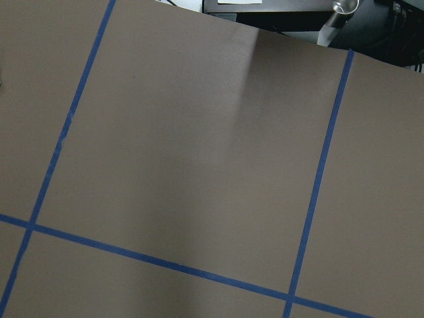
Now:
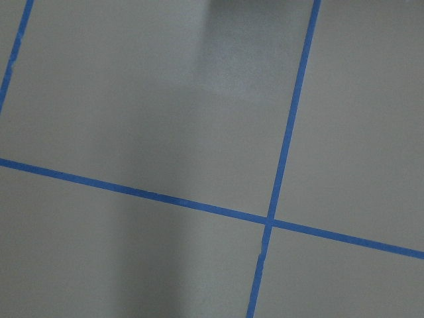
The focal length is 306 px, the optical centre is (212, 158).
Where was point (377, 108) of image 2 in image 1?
[391, 194]
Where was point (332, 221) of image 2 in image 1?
[348, 300]
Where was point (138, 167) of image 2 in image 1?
[170, 240]
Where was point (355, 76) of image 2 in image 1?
[371, 164]
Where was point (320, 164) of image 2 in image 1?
[339, 245]
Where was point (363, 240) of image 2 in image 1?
out of view
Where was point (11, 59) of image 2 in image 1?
[61, 136]
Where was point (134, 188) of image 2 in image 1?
[166, 260]
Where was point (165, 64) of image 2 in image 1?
[199, 146]
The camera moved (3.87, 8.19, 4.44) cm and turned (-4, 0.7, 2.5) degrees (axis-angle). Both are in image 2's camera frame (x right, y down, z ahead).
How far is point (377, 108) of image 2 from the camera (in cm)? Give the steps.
Same point in image 1: (391, 194)
Lens distortion: small
With the camera's turn undone = (391, 194) rotated by (4, -0.7, -2.5) degrees = (386, 165)
Shift in y = 165 − 108 = 57 px
Pixels from centre = 165 − 158 = 7 px
Depth = (focal length × move down − pixels from centre × move ahead) ÷ shift = (306 × 8.19 − 7 × 4.44) ÷ 57 = (2506.14 − 31.08) ÷ 57 = 2475.06 ÷ 57 = 43.4 cm
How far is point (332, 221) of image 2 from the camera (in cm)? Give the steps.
Same point in image 1: (348, 300)
Lens distortion: small
With the camera's turn undone = (348, 300) rotated by (4, -0.7, -2.5) degrees = (345, 268)
Shift in y = 268 − 221 = 47 px
Pixels from centre = 268 − 158 = 110 px
Depth = (focal length × move down − pixels from centre × move ahead) ÷ shift = (306 × 8.19 − 110 × 4.44) ÷ 47 = (2506.14 − 488.4) ÷ 47 = 2017.74 ÷ 47 = 42.9 cm
